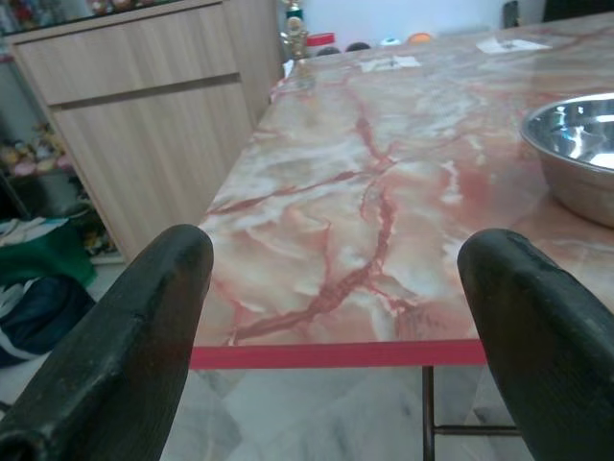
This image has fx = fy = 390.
1. If I'm looking through this camera, how far away is the point at [177, 330] in cm?
7.9 cm
2. The point at [365, 268]: less than 10 cm from camera?
no
3. depth check: the point at [386, 252] beyond the point at [249, 83]?
no
4. Compute the norm of the vector from the point at [249, 83] to the point at [386, 252]. (Unit: cm)
85.8 cm
5. Would you say the point at [480, 182] sits under 10 cm away from the camera?
no
6. Distance to the point at [208, 141] exceeds distance to the point at [237, 204] by how much in cm?
70.7 cm
7. How far apart, point to point, are the point at [365, 268] and the point at [480, 182] in cm?
13.1 cm
8. Find the distance between the point at [237, 204] and the point at [208, 141]. (Unit: cm)
76.6 cm
